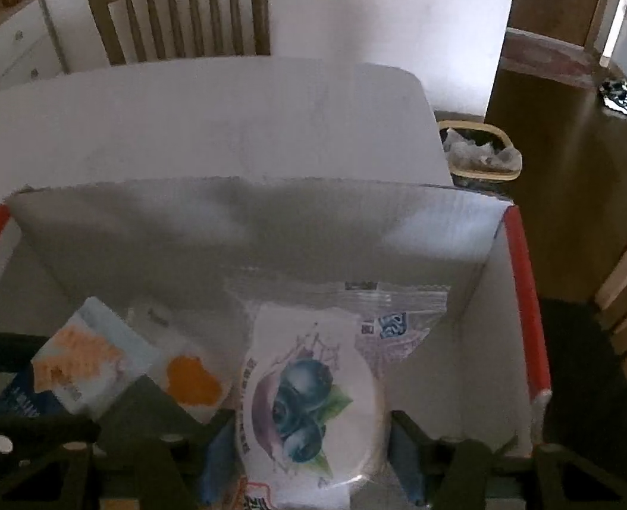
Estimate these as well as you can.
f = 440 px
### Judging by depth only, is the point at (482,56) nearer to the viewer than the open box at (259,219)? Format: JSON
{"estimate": false}

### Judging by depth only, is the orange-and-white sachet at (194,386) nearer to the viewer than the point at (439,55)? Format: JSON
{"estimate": true}

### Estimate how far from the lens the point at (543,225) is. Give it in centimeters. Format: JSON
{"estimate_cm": 138.0}

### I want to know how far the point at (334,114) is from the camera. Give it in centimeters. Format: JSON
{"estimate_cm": 42.8}

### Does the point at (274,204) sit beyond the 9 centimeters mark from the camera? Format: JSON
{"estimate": true}

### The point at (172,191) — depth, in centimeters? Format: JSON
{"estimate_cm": 21.0}

